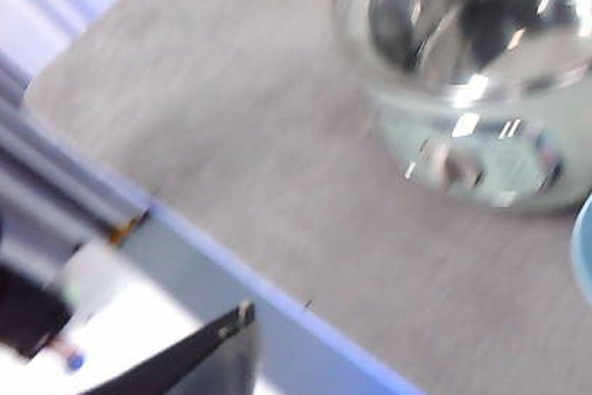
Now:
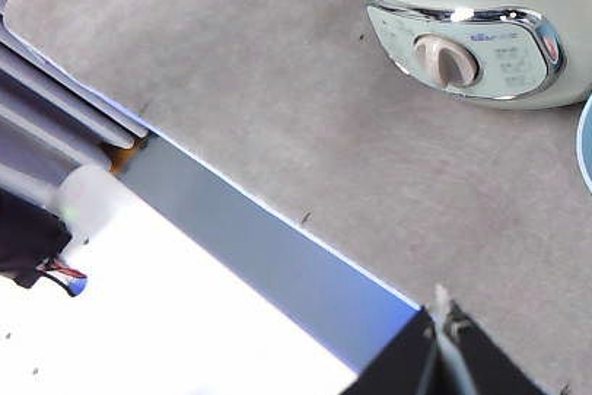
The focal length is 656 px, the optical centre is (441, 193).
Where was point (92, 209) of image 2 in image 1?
[95, 288]
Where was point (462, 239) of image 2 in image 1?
[460, 334]
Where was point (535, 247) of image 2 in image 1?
[532, 344]
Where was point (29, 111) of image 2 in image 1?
[29, 189]
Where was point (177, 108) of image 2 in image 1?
[186, 195]
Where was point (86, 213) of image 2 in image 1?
[87, 295]
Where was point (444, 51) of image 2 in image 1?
[449, 155]
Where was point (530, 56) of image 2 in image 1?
[529, 163]
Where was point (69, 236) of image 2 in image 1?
[67, 318]
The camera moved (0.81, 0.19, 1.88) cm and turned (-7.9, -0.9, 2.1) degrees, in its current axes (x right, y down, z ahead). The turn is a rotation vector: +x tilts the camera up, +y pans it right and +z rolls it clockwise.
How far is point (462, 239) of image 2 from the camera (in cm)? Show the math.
Match in image 1: (460, 334)
Lens distortion: small
Without the rotation = (460, 334) rotated by (7.9, 0.9, -2.1) degrees = (473, 241)
Disparity in x = 473 - 462 = 11 px
Pixels from centre = 473 - 441 = 32 px
Depth = (focal length * move right - pixels from centre * move ahead) / disparity = (656 * 0.81 - 32 * 1.88) / 11 = (531.36 - 60.16) / 11 = 471.2 / 11 = 42.8 cm
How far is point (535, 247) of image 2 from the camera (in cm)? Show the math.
Match in image 1: (532, 344)
Lens distortion: small
Without the rotation = (532, 344) rotated by (7.9, 0.9, -2.1) degrees = (544, 248)
Disparity in x = 544 - 535 = 9 px, too small to triangulate
Estimated depth: about 40.1 cm
